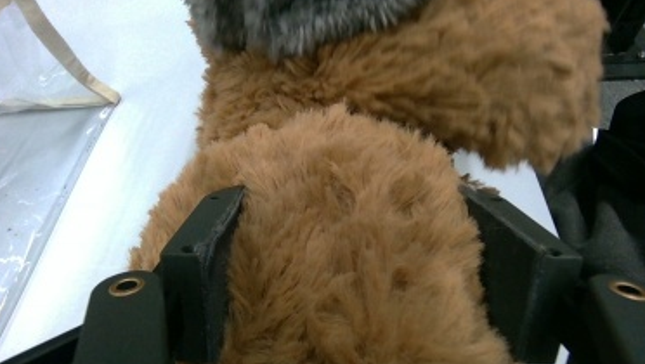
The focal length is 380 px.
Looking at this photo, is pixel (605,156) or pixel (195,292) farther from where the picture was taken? Pixel (605,156).
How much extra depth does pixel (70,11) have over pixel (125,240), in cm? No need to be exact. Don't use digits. Eighteen centimetres.
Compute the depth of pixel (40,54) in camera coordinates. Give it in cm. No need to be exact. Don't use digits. Thirty-five centimetres.
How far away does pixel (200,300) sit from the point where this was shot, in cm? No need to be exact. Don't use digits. Seven centimetres.
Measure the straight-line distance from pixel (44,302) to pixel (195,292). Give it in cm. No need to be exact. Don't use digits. Twenty centimetres.
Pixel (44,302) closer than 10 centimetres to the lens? Nope.
